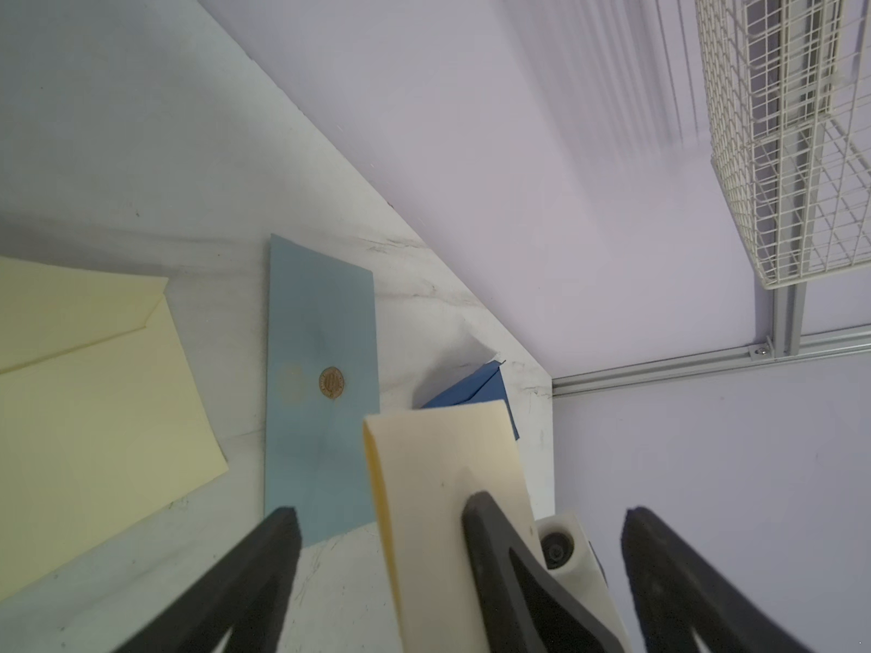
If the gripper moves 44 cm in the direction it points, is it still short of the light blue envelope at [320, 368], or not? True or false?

False

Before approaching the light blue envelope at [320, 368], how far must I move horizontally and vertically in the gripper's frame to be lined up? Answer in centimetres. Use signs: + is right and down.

(-12.1, 8.2)

